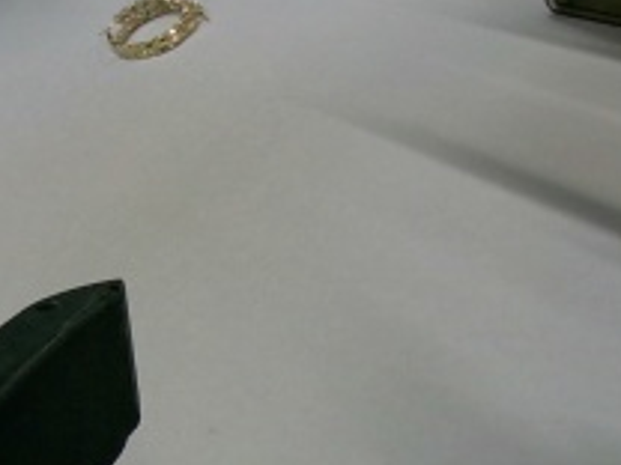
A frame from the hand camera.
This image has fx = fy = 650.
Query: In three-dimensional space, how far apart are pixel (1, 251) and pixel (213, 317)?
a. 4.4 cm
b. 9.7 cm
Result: b
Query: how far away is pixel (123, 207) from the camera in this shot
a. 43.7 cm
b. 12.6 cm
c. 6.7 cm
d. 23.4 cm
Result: d
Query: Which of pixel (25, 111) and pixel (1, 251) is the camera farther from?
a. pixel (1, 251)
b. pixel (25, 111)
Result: b
